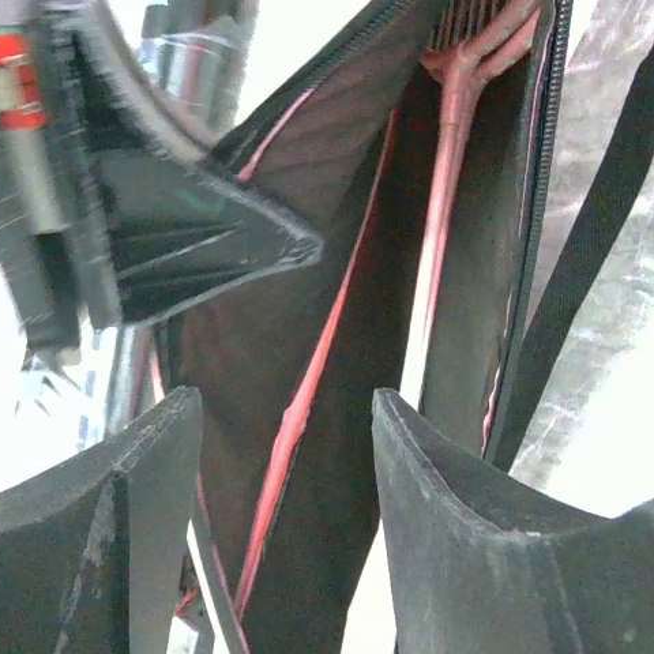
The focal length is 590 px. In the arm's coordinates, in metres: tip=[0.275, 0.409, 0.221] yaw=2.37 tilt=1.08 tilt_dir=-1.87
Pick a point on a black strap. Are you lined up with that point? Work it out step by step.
Black strap: pixel (626, 162)
Going straight down, the gripper lands at: (477, 377)
Gap right in the picture ≈ 0.037 m
Gap up in the picture ≈ 0.101 m
Picture right, in the arm's axes = (cos(yaw), sin(yaw)) = (cos(2.37), sin(2.37)) = (-0.717, 0.697)
Picture up, in the arm's axes = (-sin(yaw), cos(yaw)) = (-0.697, -0.717)
Move = gap right · picture right + gap up · picture up = 0.037 · (-0.717, 0.697) + 0.101 · (-0.697, -0.717) = (-0.097, -0.047) m
Goal = tip + move = (0.275, 0.409) + (-0.097, -0.047) = (0.178, 0.362) m
Length of the move = √((-0.097)² + (-0.047)²) = 0.108 m
Lined up (within 0.02 m)? 0.108 ≥ 0.02, so no
